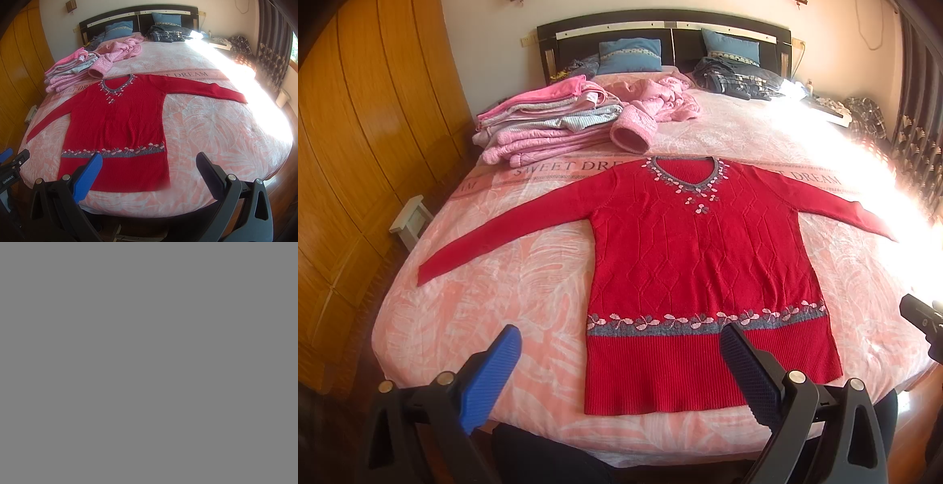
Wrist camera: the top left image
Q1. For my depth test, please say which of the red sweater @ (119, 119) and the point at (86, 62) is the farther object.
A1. the point at (86, 62)

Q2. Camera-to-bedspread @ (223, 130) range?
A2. 34.1 cm

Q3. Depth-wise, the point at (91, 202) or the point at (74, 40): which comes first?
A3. the point at (91, 202)

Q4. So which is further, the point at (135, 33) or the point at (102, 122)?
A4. the point at (135, 33)

